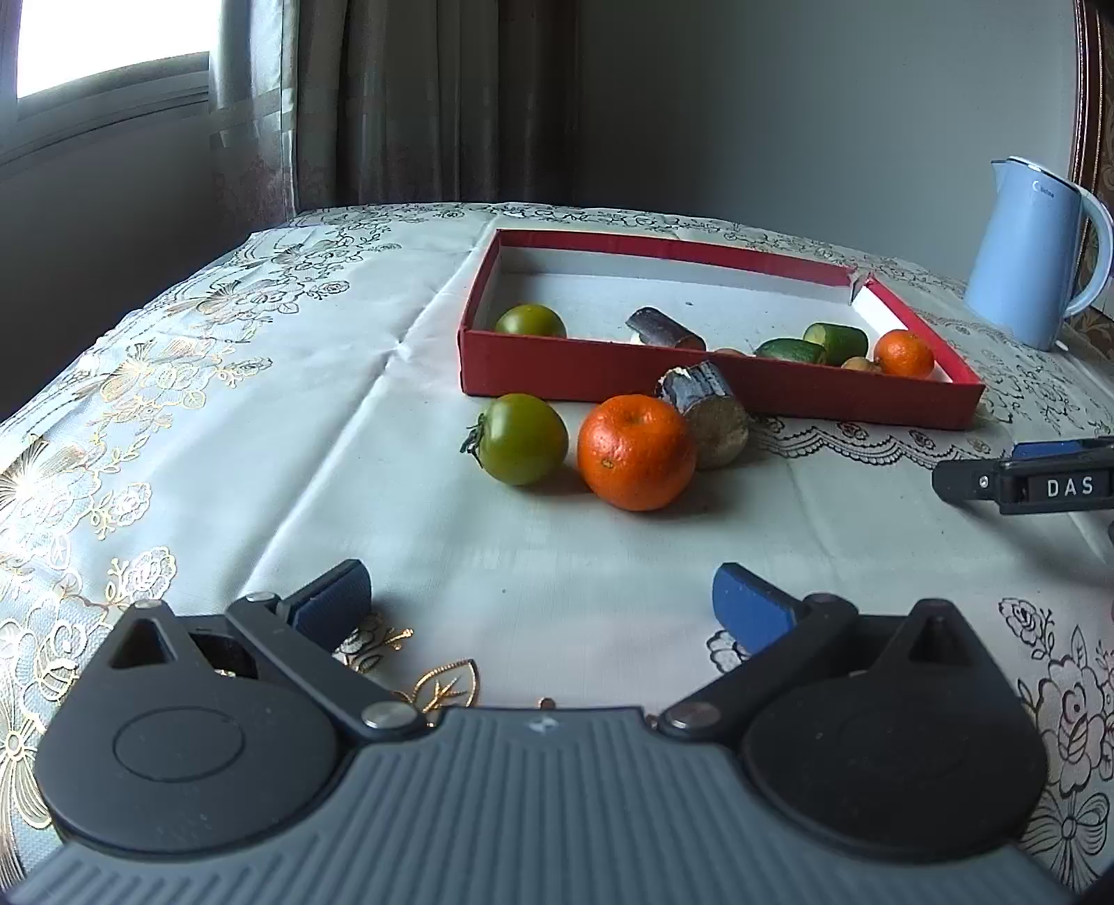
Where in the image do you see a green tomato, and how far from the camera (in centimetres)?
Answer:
x=523, y=438, 19 centimetres
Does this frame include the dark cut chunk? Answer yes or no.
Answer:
Yes
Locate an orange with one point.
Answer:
x=636, y=452
